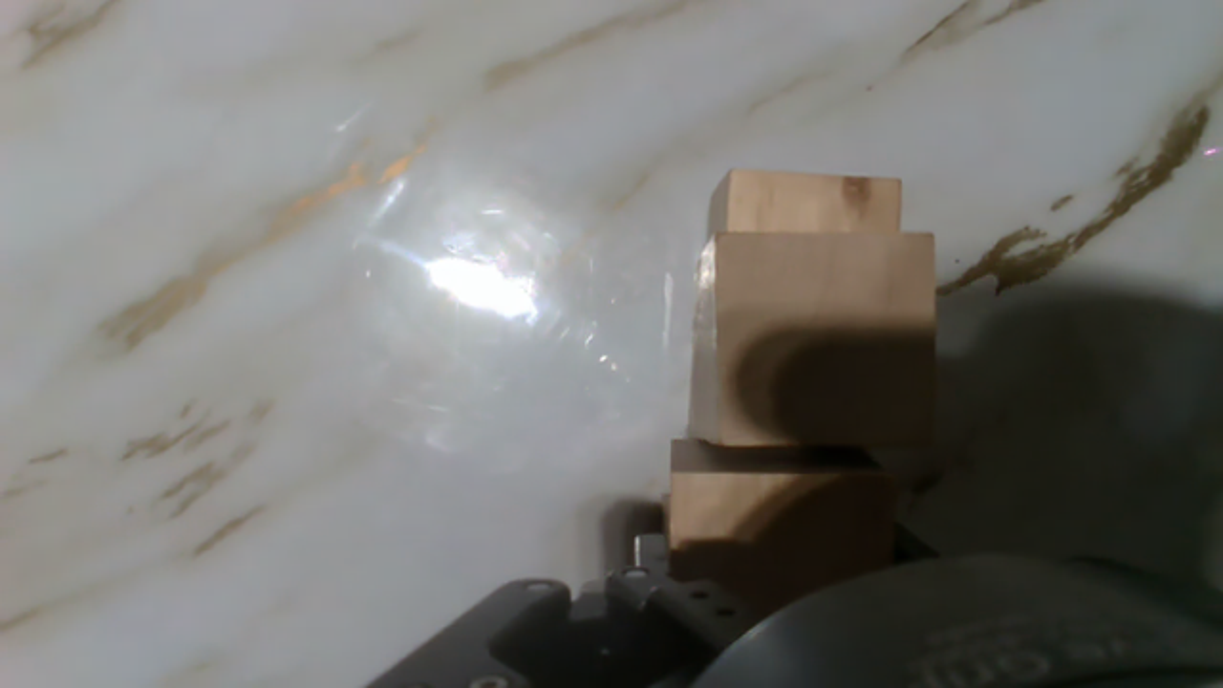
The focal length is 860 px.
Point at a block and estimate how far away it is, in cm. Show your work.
Pixel: (813, 325)
Endpoints: (813, 234), (813, 444)
Apparent span = 444 − 234 = 210 px
Actual span ≈ 4.6 cm
Distance from the camera = focal length × actual span / apparent span = 860 × 4.6 / 210 = 18.8 cm
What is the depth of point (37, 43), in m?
0.284
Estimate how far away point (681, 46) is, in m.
0.287
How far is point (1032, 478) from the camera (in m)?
0.295
